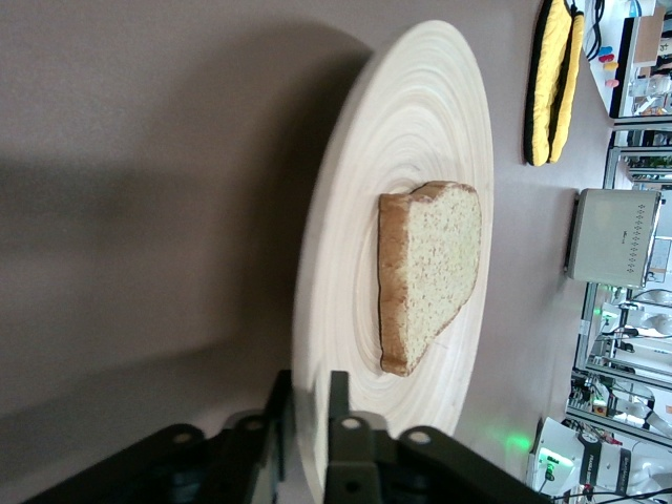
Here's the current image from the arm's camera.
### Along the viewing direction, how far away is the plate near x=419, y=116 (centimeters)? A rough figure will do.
25 centimeters.

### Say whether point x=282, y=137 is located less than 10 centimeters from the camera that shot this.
No.

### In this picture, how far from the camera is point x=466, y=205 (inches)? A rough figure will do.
12 inches.

